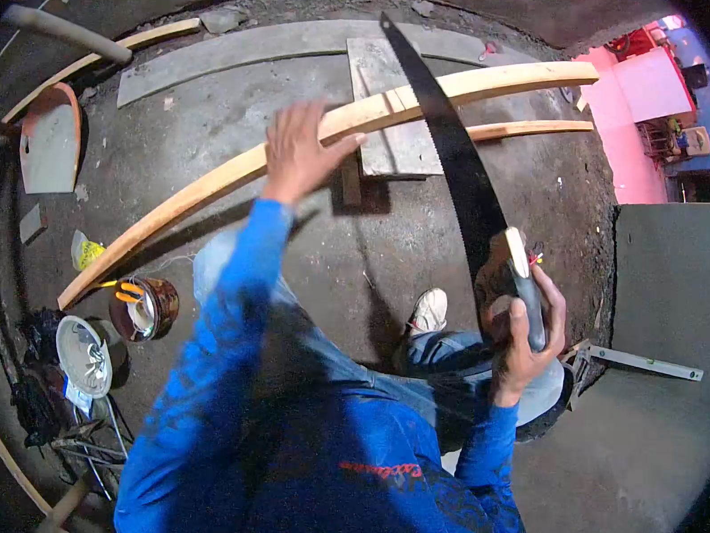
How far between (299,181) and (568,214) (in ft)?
3.67

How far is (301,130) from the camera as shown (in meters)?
0.32

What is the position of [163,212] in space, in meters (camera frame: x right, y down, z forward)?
(-0.373, -0.107, 0.439)

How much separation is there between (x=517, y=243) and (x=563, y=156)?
3.582 ft

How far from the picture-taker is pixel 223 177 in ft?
1.40

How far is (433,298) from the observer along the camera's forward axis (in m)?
0.74

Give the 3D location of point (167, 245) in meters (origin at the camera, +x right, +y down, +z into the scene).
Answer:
(-0.478, -0.055, 0.586)

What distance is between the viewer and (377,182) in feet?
2.35

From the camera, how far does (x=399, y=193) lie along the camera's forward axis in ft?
2.45

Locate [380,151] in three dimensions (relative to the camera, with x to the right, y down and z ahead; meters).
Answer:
(0.045, -0.196, 0.441)

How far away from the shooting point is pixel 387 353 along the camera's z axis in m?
0.77

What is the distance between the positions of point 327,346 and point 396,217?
42.4 cm

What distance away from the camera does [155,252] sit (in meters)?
0.58

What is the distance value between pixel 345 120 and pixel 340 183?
0.978 feet

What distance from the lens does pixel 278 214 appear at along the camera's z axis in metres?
0.33

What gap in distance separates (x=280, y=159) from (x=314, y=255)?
0.41m

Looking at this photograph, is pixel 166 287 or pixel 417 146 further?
pixel 166 287

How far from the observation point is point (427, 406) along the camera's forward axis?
15.94 inches

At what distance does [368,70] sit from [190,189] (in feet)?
1.32
